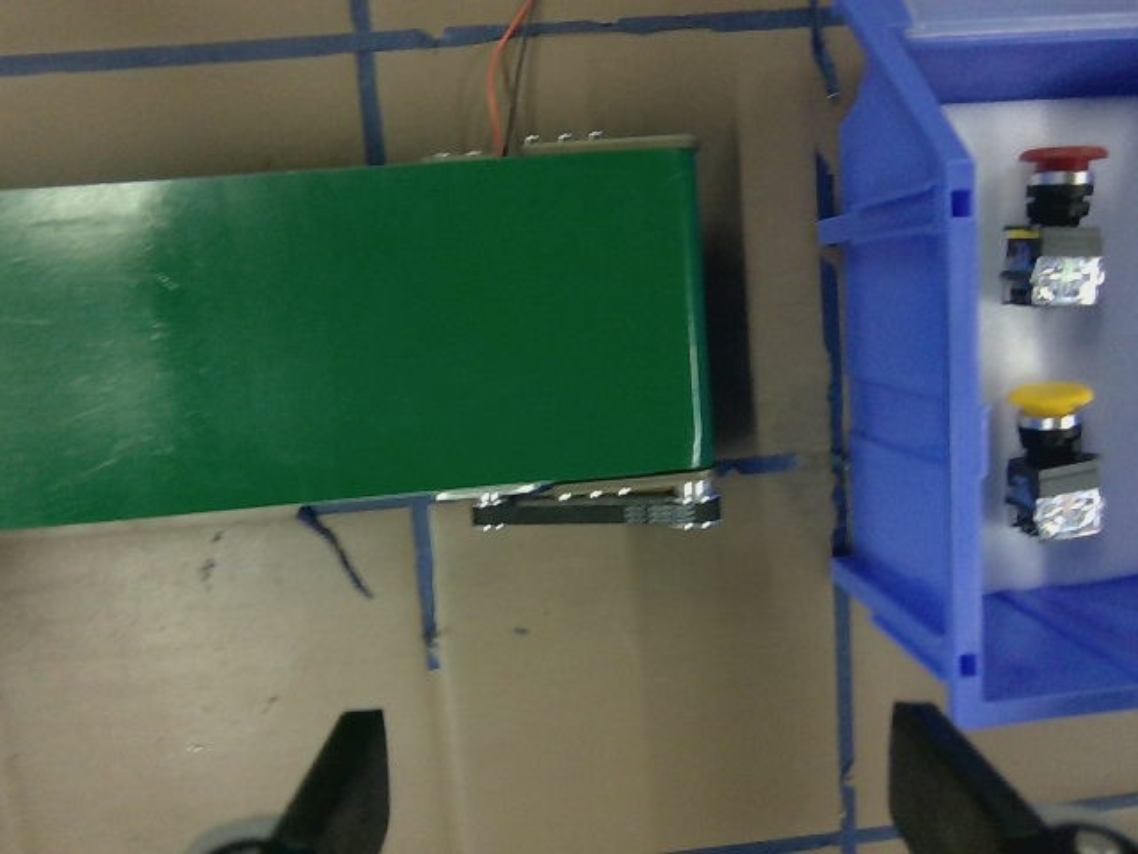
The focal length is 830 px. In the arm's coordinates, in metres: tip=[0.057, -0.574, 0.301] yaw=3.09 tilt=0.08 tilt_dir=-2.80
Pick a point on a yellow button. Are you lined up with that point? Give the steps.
Yellow button: pixel (1044, 399)
Where the gripper would land: (560, 506)
Error right in the image ≈ 0.246 m
Error up in the image ≈ 0.046 m
Image right, in the arm's axes = (cos(yaw), sin(yaw)) = (cos(3.09), sin(3.09)) = (-0.999, 0.052)
Image up, in the arm's axes = (-sin(yaw), cos(yaw)) = (-0.052, -0.999)
Move = error right × image right + error up × image up = 0.246 × (-0.999, 0.052) + 0.046 × (-0.052, -0.999) = (-0.248, -0.033) m
New position = tip + move = (0.057, -0.574) + (-0.248, -0.033) = (-0.191, -0.607) m
Distance to move = √((-0.248)² + (-0.033)²) = 0.250 m
Lined up (within 0.02 m)? 0.250 ≥ 0.02, so no
